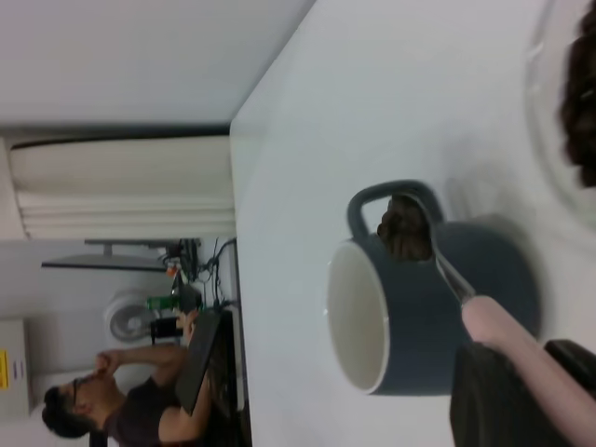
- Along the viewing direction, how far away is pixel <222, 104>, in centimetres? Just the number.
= 85.3
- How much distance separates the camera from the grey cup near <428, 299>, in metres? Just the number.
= 0.262
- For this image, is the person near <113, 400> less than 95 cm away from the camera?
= no
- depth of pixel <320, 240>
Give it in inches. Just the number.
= 22.5
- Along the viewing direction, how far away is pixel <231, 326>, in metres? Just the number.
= 1.400
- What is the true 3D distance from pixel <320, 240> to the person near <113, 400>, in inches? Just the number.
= 70.5
